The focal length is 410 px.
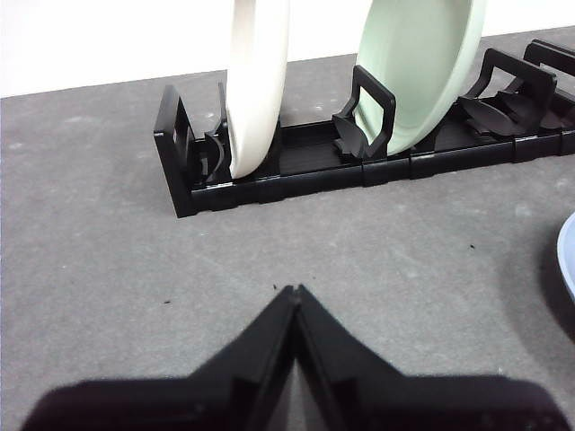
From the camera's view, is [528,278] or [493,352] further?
[528,278]

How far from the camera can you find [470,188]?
35.8 cm

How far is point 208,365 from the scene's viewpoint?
84 mm

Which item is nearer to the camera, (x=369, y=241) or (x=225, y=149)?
(x=369, y=241)

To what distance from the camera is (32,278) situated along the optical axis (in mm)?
300

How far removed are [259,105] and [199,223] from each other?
0.394 ft

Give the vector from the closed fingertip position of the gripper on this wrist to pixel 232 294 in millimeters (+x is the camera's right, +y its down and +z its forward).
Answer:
(-43, 23, 152)

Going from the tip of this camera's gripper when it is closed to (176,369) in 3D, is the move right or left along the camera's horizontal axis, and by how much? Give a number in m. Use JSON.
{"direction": "left", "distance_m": 0.067}

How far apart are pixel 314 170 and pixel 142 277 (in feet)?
0.55

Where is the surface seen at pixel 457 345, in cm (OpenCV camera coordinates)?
(9.3, 7.3, 23.3)

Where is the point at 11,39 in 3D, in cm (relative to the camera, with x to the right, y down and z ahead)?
(-43.7, -27.4, 62.7)

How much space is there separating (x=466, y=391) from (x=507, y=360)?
20.0cm

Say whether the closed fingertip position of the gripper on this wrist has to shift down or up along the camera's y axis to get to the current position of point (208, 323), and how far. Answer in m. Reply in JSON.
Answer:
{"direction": "down", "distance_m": 0.038}

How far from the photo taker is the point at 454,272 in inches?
10.95

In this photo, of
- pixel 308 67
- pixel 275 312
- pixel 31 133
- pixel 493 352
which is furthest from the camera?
pixel 308 67

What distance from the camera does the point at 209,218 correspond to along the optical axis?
0.35 meters

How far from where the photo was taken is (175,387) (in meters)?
0.06

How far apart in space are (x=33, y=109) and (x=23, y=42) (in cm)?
11.8

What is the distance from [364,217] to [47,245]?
258 mm

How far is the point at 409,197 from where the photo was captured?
1.158 ft

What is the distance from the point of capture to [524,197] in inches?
13.45

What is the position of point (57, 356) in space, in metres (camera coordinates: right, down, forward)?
(-0.141, 0.083, 0.243)

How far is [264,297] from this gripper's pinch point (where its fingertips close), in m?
0.15

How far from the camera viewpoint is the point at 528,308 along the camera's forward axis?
0.25m

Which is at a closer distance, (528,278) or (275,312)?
(275,312)

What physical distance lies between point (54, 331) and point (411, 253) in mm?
244

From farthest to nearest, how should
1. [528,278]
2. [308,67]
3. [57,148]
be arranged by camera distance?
[308,67] → [57,148] → [528,278]
